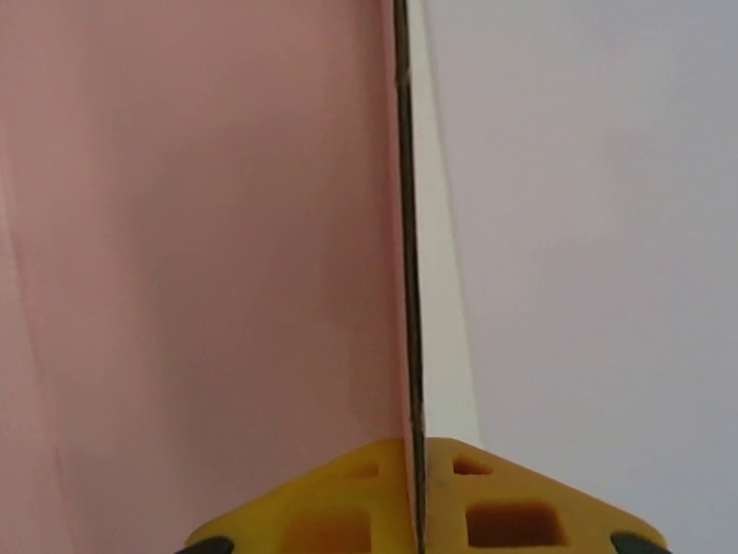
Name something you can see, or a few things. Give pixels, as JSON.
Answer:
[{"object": "pink sheet", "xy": [204, 268]}]

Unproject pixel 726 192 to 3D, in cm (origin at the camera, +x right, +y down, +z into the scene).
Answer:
(21.0, -4.9, 32.4)

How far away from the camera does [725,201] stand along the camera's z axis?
32.6cm

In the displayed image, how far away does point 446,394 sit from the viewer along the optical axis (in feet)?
1.45

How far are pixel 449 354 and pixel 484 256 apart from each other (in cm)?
7.9

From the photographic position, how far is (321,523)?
0.245ft

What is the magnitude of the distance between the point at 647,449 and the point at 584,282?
125 millimetres

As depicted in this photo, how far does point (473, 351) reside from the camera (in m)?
0.46

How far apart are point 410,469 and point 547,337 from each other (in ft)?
1.17

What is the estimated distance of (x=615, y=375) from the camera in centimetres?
39.0

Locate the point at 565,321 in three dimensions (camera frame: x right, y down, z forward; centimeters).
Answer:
(13.7, 3.1, 40.1)

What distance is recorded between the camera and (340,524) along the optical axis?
75 millimetres

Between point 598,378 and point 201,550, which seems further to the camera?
point 598,378

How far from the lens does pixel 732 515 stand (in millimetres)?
371

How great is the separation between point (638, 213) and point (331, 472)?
1.077ft

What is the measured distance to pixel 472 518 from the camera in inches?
2.85
